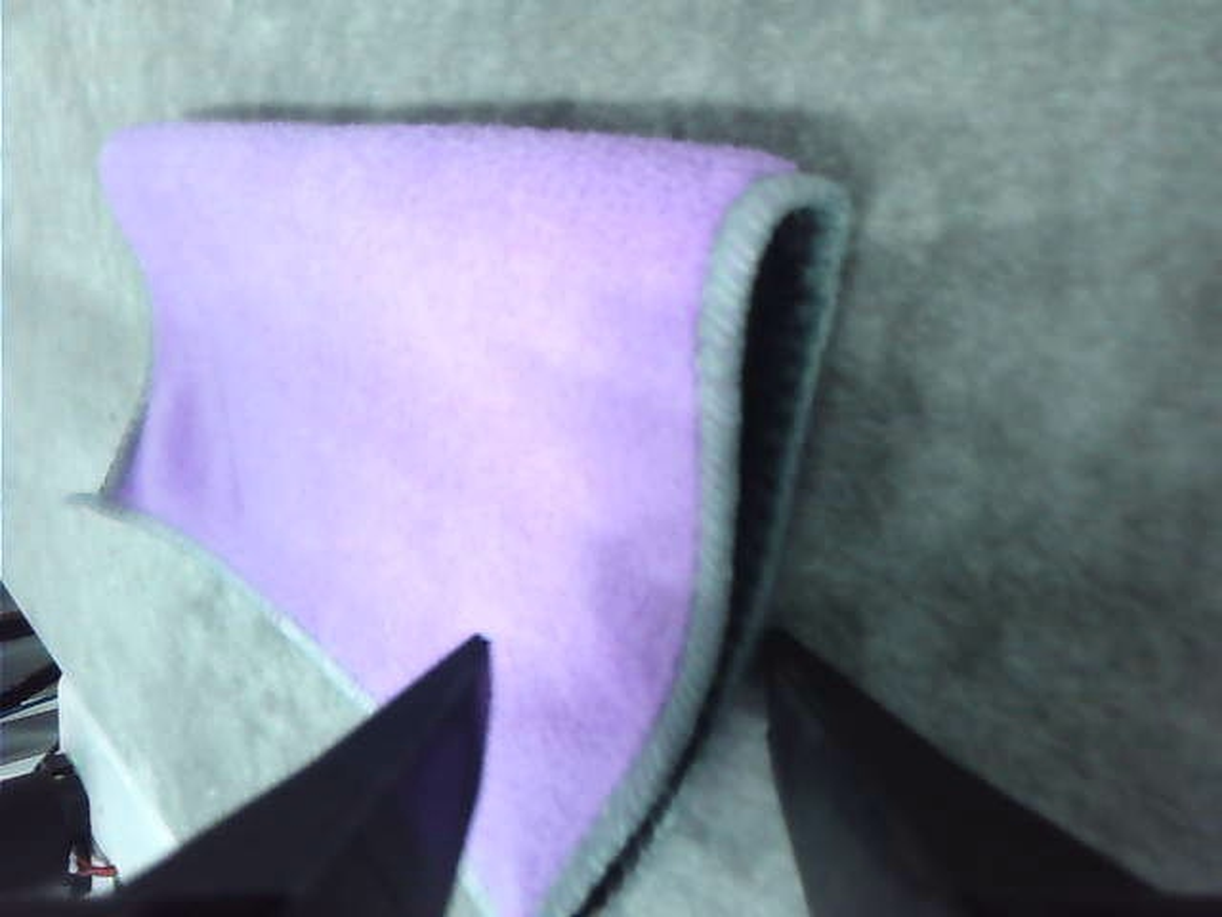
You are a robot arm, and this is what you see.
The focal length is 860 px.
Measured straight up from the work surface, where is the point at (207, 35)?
Its height is 0.0 centimetres.
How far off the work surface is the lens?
The camera is at 10.0 centimetres.
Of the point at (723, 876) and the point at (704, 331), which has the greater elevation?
It's the point at (704, 331).
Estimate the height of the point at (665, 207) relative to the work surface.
Its height is 1.9 centimetres.
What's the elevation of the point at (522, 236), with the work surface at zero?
Its height is 1.9 centimetres.
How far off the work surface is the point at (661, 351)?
Its height is 1.8 centimetres.
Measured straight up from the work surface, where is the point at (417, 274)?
Its height is 1.6 centimetres.
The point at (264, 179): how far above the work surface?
It's 1.9 centimetres up.
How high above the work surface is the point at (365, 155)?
It's 1.7 centimetres up.
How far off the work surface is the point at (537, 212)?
It's 1.9 centimetres up.
